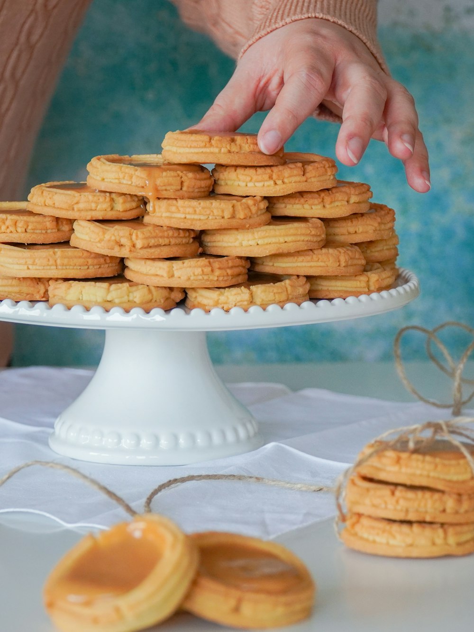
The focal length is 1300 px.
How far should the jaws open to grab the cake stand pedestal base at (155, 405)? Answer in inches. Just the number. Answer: 3.6
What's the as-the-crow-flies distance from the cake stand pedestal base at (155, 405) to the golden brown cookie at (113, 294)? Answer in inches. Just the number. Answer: 2.9
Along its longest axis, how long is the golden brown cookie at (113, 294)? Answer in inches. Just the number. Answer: 2.5
